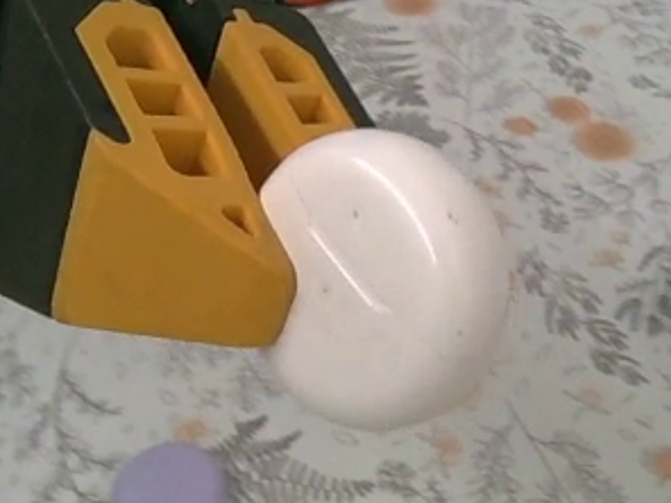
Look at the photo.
Has the spot at pixel [368, 98] got more than 0.38 meters of space between it and the camera? Answer yes or no. -> Yes
Depth estimate for the flat round pale purple case at [166, 497], please. [metres] Roughly is fine. Reply in plain English. -> The flat round pale purple case at [166, 497] is at a depth of 0.39 meters.
Distance to the spot at pixel [23, 427] exceeds distance to the spot at pixel [461, 325] by how much, in metres? Roughly is fine. Reply in plain English. -> Seen from the camera, the spot at pixel [23, 427] lies further off than the spot at pixel [461, 325] by about 0.31 meters.
Which is the more distant of the spot at pixel [429, 232] and the spot at pixel [418, 66]? Reply in plain English. -> Comparing the spot at pixel [418, 66] and the spot at pixel [429, 232], the more distant object is the spot at pixel [418, 66].
Find the depth of the spot at pixel [368, 411]. [metres] Roughly is fine. Reply in plain English. -> In this image, the depth of the spot at pixel [368, 411] is roughly 0.14 meters.
what is distance of the spot at pixel [44, 218] to the camera
[metres] Roughly is fine. Reply in plain English. -> The z-distance from the camera to the spot at pixel [44, 218] is 0.15 meters.
